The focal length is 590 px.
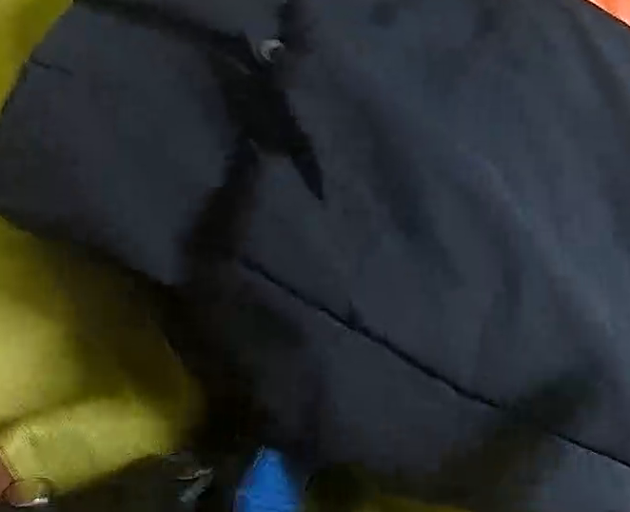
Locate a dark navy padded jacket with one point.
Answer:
[442, 165]

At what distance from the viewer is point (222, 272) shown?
0.089 meters

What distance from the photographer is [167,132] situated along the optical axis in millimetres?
94

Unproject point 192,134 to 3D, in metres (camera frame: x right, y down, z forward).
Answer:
(-0.021, -0.020, 0.096)

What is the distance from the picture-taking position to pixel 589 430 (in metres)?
0.096

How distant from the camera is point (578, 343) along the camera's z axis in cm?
9.6

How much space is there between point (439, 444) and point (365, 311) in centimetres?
2.6

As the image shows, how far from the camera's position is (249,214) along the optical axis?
92 mm

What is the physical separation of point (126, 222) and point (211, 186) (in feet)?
0.051

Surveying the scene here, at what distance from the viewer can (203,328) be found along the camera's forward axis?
3.59 inches

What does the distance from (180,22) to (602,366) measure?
0.101m

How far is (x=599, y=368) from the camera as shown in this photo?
9.6 centimetres

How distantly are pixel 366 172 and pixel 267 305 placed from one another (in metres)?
0.027

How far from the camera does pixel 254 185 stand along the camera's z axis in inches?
3.68

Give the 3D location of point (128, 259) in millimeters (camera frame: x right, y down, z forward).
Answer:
(-30, 1, 89)
